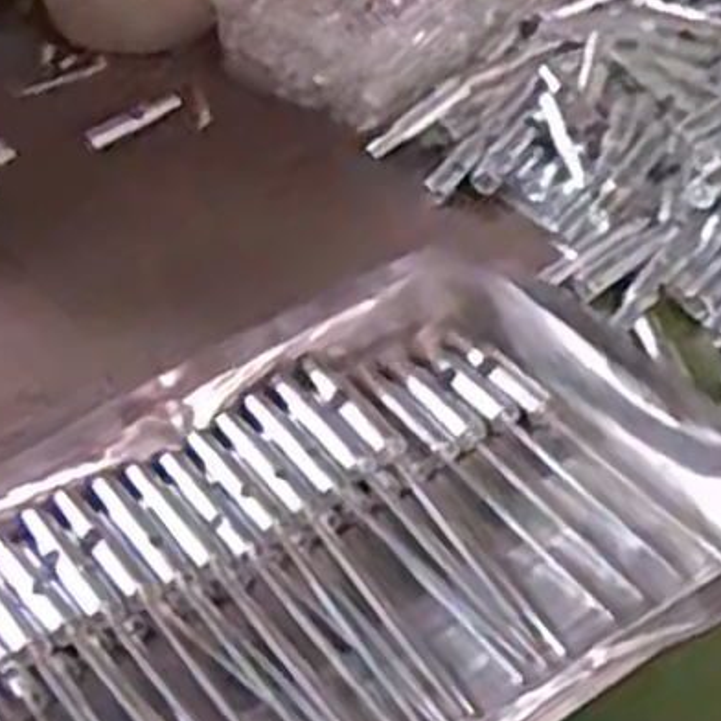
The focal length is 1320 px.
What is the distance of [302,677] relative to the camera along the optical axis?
403mm

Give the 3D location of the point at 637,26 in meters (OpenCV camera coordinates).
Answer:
(0.125, -0.153, 0.631)

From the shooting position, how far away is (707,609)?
388 millimetres

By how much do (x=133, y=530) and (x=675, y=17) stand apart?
1.240 ft

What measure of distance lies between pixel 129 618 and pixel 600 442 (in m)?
0.174

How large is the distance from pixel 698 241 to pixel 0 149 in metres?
0.309

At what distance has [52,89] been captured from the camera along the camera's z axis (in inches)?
25.86

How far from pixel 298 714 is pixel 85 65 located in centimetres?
38.9

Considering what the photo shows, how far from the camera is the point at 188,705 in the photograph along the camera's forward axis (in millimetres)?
391

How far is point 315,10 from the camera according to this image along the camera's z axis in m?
0.662

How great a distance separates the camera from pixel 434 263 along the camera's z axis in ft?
1.638

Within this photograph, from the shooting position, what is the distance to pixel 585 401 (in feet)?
1.534

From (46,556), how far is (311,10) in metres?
0.356

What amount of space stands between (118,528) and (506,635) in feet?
0.417

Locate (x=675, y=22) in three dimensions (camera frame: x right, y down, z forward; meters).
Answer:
(0.144, -0.155, 0.637)

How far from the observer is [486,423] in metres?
0.472

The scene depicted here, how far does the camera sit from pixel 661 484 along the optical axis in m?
0.446

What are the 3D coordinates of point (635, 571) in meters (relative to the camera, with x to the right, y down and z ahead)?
(0.087, 0.068, 0.430)
